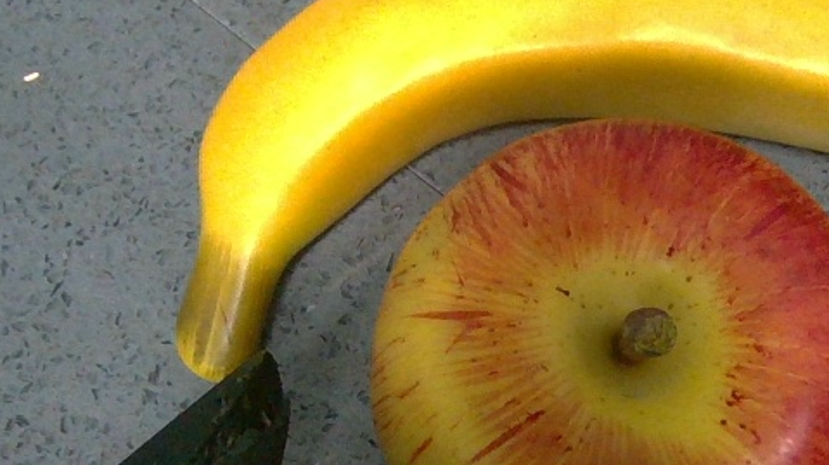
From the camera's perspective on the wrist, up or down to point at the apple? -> Up
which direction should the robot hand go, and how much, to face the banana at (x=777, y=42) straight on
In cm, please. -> 4.5 cm to the right and 3.3 cm up
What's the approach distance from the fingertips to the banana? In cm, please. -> 5.2 cm
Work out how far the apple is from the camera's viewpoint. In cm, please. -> 8.1 cm
